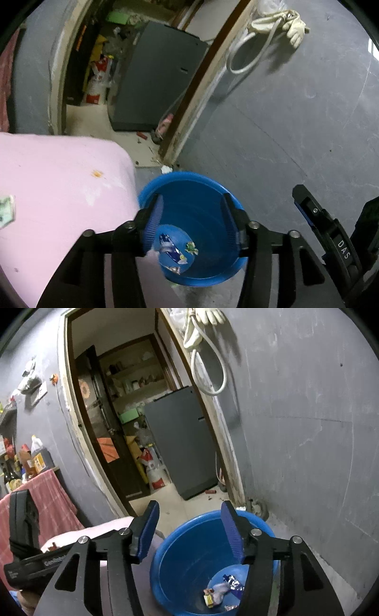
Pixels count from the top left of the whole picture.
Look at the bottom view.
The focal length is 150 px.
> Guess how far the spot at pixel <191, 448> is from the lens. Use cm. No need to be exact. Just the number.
112
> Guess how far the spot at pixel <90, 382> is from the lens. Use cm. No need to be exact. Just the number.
116
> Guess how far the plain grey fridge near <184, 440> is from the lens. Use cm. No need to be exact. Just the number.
110
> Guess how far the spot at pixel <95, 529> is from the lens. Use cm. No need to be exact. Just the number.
32
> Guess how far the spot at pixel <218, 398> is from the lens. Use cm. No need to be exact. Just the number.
69
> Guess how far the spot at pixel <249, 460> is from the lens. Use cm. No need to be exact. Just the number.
81
